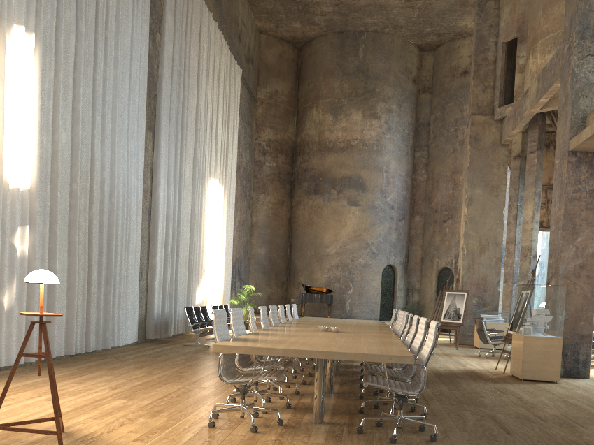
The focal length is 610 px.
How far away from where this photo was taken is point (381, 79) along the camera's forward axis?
82.9ft

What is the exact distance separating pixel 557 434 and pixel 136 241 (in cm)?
886

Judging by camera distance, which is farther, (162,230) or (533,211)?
(533,211)

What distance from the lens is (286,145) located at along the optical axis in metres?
26.5

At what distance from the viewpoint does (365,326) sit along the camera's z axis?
366 inches

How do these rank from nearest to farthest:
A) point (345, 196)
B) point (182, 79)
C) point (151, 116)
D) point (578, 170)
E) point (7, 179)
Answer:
point (7, 179), point (578, 170), point (151, 116), point (182, 79), point (345, 196)

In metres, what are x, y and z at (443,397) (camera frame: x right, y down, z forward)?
(1.85, 2.17, 7.48)

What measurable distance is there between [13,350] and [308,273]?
17596 millimetres

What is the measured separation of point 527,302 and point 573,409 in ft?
164

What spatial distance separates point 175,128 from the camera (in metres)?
14.8

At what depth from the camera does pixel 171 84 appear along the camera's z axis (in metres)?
14.5

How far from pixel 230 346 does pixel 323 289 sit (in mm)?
18434

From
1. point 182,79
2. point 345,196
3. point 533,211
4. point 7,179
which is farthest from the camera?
point 345,196

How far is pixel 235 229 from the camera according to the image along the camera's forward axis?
2216 cm

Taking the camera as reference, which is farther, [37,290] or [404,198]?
[404,198]

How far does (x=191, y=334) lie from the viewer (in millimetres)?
16327

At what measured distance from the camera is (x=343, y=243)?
2445cm

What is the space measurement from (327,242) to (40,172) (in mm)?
16808

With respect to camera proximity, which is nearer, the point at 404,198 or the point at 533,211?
the point at 533,211

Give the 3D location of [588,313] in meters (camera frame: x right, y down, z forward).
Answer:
(4.97, 1.54, 10.41)

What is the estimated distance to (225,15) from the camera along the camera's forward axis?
2015 centimetres

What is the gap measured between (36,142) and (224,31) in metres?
12.4

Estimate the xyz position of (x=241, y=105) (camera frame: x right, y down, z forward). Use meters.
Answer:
(-1.98, -4.08, 22.68)
